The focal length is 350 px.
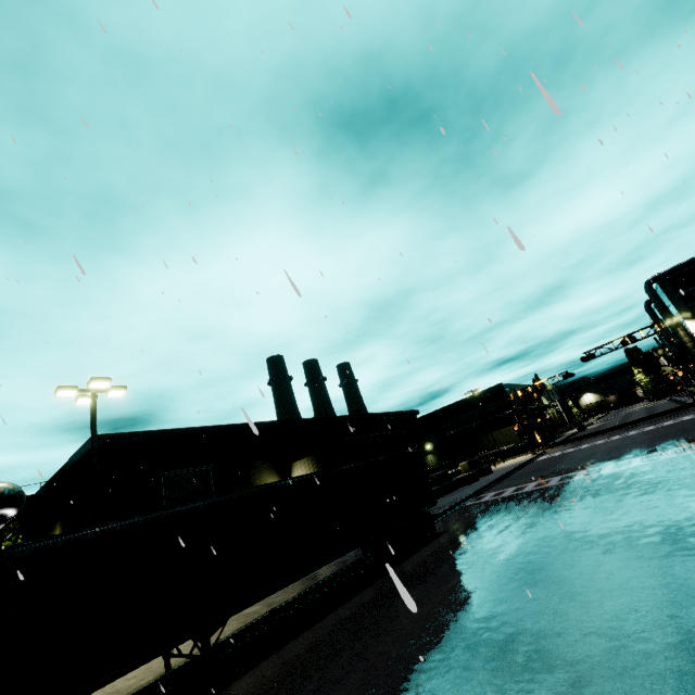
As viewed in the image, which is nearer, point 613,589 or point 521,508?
point 613,589

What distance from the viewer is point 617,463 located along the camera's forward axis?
780 inches

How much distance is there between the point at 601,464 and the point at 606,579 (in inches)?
695

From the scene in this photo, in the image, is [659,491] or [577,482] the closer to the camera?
[659,491]

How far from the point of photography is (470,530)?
49.8 feet

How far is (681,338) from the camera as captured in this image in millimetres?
43719

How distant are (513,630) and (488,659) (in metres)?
0.94

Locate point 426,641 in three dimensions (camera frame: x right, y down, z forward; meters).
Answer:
(1.58, 5.90, 6.98)

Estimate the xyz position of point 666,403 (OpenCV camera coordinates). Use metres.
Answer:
(60.02, 10.53, 65.44)

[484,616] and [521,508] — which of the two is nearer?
[484,616]

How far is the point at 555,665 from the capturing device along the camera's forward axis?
5082 mm

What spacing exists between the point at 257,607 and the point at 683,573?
12.6 metres

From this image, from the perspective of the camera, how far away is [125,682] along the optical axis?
943cm

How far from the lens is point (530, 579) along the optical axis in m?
8.26

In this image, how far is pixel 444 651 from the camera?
252 inches

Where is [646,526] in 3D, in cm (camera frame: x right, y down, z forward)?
(790, 472, 918)

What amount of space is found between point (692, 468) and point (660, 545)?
842cm

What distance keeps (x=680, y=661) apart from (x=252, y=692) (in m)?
7.51

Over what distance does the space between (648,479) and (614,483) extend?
143cm

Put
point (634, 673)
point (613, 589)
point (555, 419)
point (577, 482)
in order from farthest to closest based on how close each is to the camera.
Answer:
point (555, 419) > point (577, 482) > point (613, 589) > point (634, 673)

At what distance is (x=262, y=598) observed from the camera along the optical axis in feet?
30.3

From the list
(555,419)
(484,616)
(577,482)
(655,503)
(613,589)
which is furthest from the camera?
(555,419)

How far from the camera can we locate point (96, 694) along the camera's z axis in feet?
30.3
